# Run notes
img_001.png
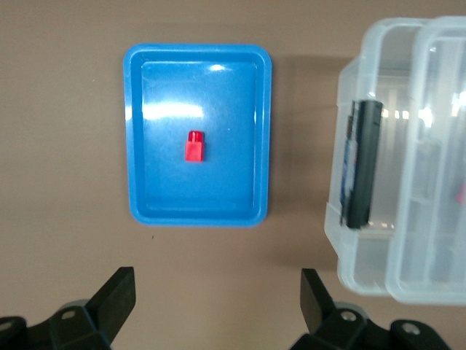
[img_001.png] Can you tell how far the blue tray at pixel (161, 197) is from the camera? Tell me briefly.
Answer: It's 564 mm away.
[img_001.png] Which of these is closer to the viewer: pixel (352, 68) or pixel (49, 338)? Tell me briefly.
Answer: Pixel (49, 338), I think.
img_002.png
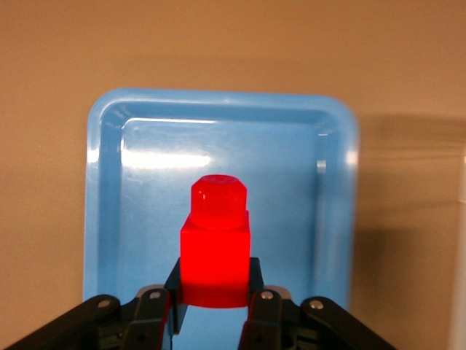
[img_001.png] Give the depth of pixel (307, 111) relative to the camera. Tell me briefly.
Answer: It's 538 mm away.
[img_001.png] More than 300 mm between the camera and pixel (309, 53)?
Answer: Yes.
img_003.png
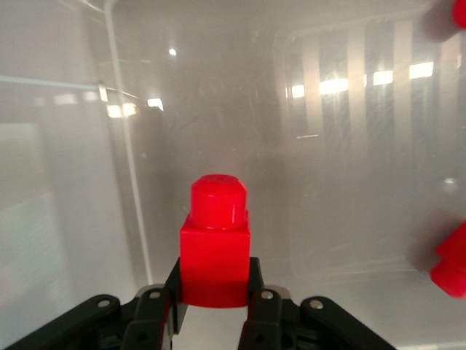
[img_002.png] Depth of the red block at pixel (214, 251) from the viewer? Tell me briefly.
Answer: Looks like 122 mm.
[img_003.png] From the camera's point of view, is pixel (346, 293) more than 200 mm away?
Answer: Yes.
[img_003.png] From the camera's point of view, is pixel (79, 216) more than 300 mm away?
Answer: No.
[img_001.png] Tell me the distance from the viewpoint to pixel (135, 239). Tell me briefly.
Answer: Looks like 579 mm.
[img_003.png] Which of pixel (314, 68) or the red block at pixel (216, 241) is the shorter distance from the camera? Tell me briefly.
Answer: Closer: the red block at pixel (216, 241)
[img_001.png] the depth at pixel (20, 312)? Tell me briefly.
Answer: Estimated at 606 mm.
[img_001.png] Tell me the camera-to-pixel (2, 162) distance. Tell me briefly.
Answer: 551 mm.
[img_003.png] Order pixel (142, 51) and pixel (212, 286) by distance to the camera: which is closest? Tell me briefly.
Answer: It looks like pixel (212, 286) is nearer.
